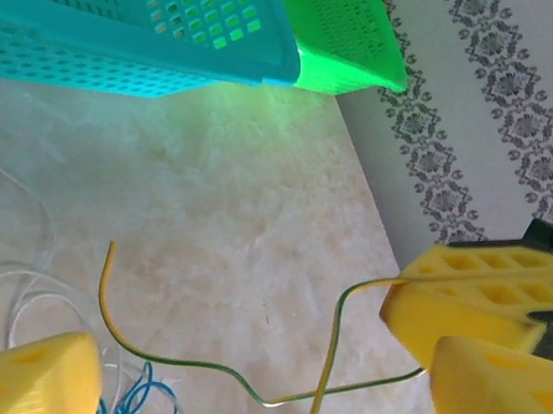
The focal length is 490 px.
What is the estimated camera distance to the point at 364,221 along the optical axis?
615mm

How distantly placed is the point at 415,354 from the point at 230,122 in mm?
321

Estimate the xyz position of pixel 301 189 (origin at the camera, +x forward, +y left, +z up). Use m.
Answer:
(0.504, -0.025, 0.018)

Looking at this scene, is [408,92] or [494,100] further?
[408,92]

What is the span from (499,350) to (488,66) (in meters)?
0.652

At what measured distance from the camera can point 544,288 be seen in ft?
0.487

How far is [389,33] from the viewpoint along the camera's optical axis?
2.110 ft

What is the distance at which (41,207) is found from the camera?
254 millimetres

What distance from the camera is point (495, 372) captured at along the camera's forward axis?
0.078 meters

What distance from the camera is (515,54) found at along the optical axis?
63.3cm

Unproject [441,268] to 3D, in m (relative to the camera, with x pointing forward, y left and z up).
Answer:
(0.158, -0.052, -0.020)

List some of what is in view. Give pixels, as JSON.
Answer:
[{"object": "yellow-green wire", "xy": [196, 363]}]

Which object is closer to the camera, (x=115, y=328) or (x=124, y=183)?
(x=115, y=328)

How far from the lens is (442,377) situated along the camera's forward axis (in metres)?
0.094

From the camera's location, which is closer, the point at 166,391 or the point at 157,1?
the point at 166,391

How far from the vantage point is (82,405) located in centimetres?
8.9

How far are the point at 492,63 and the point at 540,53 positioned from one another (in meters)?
0.056

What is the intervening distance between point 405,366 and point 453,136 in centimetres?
31.9
